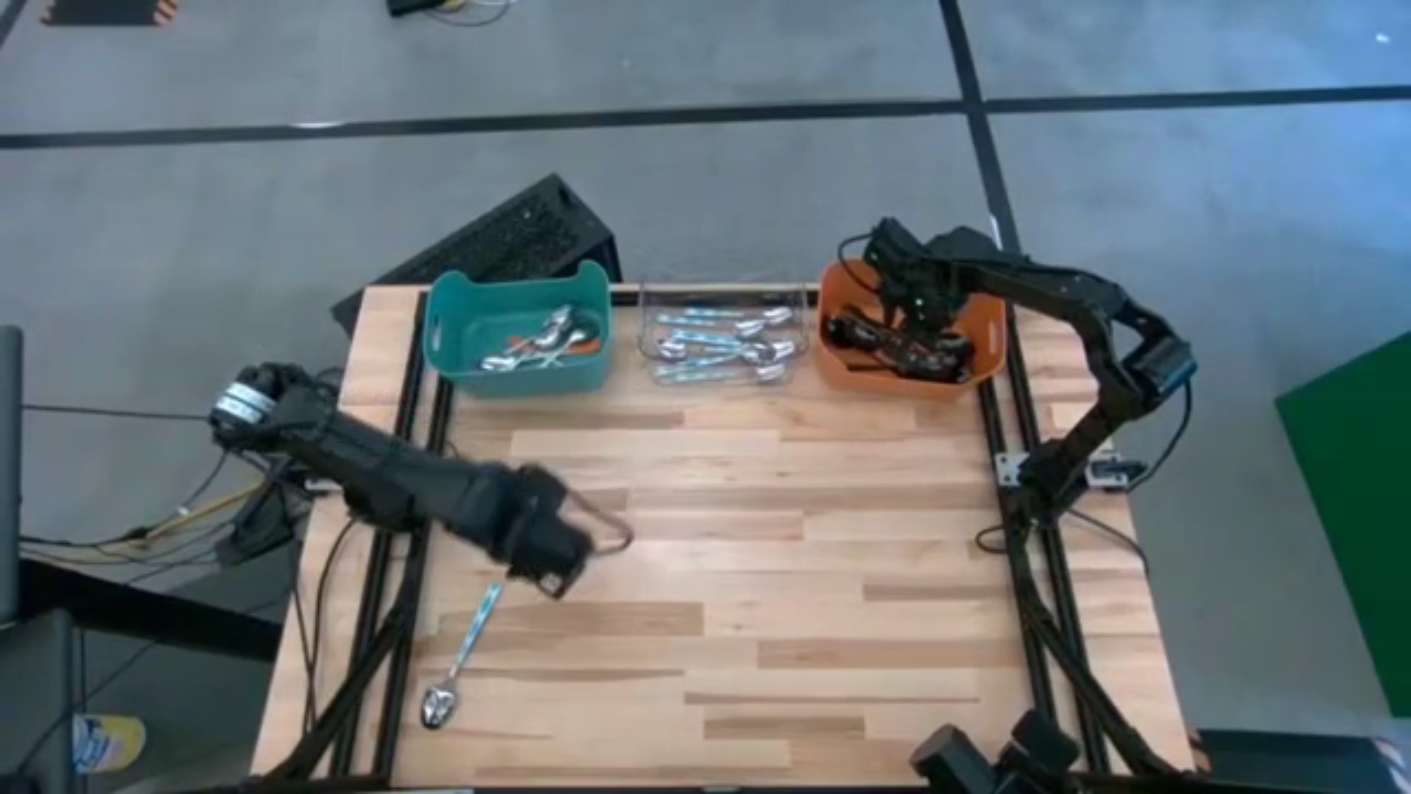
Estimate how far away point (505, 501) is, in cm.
66.0
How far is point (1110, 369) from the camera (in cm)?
69.4
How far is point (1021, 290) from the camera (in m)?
0.759
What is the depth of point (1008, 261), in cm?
78.5
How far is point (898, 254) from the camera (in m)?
0.906
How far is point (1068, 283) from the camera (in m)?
0.729
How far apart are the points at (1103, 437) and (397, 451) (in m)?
0.746
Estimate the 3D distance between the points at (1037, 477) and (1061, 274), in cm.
29.2
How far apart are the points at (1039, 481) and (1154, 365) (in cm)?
26.7
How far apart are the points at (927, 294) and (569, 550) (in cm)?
53.6
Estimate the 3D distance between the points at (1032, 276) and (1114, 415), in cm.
17.4
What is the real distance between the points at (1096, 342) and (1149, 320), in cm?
6.6
